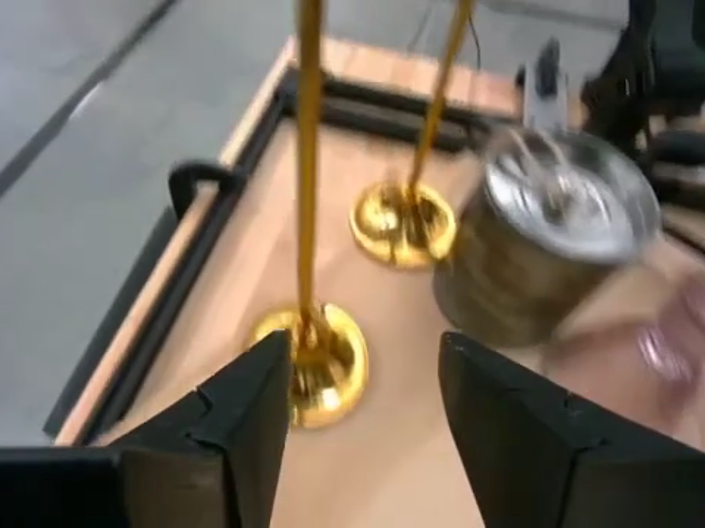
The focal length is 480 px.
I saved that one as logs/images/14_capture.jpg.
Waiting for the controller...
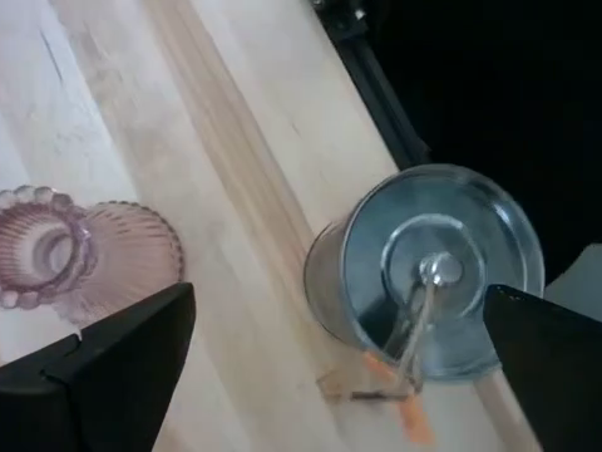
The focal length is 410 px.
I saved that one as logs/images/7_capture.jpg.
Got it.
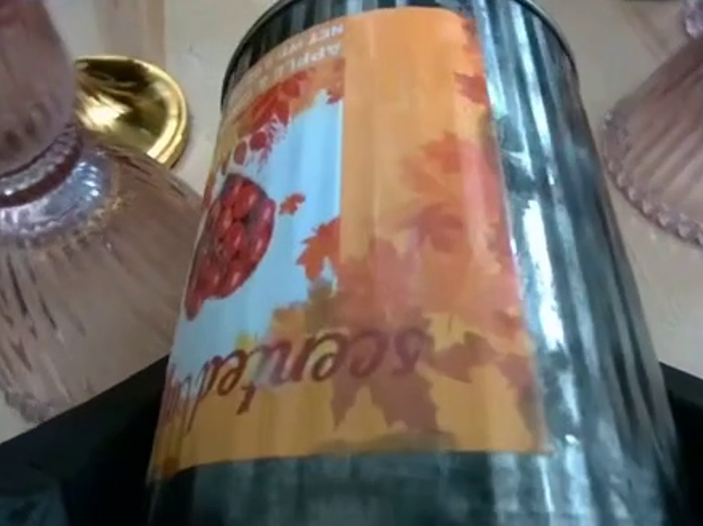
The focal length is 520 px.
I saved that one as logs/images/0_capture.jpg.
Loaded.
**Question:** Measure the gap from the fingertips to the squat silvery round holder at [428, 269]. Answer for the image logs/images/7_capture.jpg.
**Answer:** approximately 4.3 centimeters

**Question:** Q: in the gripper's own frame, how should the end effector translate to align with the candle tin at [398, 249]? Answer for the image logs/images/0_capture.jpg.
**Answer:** 0.5 centimeters left, 3.5 centimeters up

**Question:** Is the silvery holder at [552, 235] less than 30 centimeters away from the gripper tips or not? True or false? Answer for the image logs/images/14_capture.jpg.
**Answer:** true

